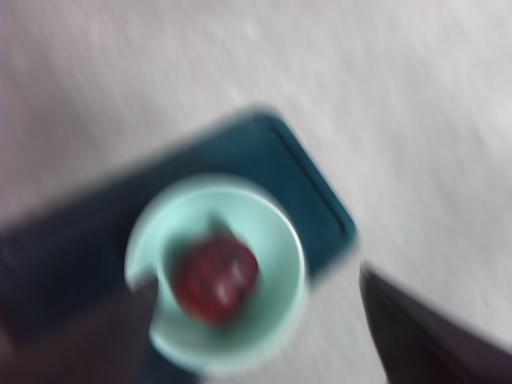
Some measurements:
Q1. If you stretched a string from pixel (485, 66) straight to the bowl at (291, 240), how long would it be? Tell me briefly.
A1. Just about 43.0 cm.

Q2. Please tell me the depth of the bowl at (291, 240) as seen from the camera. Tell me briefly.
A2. 27.3 cm, roughly.

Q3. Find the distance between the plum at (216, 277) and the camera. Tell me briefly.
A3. Its depth is about 24.3 cm.

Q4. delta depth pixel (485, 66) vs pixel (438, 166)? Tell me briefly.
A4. It's 9.0 cm deeper.

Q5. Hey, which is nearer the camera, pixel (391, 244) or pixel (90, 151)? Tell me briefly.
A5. Pixel (90, 151) is nearer the lens.

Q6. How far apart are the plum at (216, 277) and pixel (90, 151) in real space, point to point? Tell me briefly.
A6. I'd say 15.4 cm.

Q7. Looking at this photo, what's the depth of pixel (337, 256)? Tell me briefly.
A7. 33.5 cm from the camera.

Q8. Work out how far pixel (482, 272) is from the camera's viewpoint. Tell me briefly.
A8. The depth is 39.1 cm.

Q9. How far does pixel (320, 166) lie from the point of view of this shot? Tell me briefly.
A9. Roughly 36.7 cm from the viewpoint.

